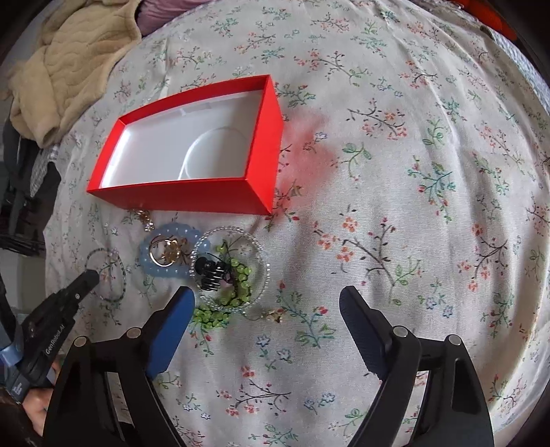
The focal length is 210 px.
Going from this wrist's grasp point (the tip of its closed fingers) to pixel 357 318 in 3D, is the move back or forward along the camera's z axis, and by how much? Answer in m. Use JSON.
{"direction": "back", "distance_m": 0.045}

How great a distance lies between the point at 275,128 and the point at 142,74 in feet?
1.085

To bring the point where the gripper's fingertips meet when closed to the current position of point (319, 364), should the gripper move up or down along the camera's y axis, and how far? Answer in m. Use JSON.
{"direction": "down", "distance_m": 0.054}

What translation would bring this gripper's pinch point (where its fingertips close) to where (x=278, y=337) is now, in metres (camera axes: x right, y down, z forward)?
(0.005, 0.038, 0.008)

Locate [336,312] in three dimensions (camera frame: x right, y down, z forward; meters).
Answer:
(0.045, 0.053, 0.129)

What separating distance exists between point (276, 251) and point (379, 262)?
0.237 feet

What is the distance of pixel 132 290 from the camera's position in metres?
0.178

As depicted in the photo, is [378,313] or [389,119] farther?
[389,119]

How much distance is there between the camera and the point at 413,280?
0.118 metres

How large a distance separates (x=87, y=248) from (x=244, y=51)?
1.127 feet

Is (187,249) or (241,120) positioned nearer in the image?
(241,120)

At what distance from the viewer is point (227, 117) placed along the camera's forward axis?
0.479ft

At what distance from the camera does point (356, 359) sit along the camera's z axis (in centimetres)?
11.5

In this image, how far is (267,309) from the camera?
0.144 m

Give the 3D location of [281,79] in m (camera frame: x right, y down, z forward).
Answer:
(0.013, -0.165, 0.184)

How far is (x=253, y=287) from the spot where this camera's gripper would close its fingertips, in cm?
2.4

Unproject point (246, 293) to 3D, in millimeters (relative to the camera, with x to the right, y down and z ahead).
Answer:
(-16, 45, 149)

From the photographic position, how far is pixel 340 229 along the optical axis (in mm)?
136

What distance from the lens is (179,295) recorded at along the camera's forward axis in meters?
0.096

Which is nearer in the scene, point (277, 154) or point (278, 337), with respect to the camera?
point (278, 337)

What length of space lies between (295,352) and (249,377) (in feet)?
0.140

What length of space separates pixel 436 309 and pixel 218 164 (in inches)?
7.40

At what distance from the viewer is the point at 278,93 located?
18.4 centimetres

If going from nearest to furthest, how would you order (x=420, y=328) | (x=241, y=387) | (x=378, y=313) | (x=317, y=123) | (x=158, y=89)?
(x=378, y=313) < (x=420, y=328) < (x=241, y=387) < (x=317, y=123) < (x=158, y=89)

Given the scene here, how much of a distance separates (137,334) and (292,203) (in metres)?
0.126

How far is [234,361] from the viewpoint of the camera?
0.140 metres

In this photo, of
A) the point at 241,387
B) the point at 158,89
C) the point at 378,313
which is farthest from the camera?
the point at 158,89
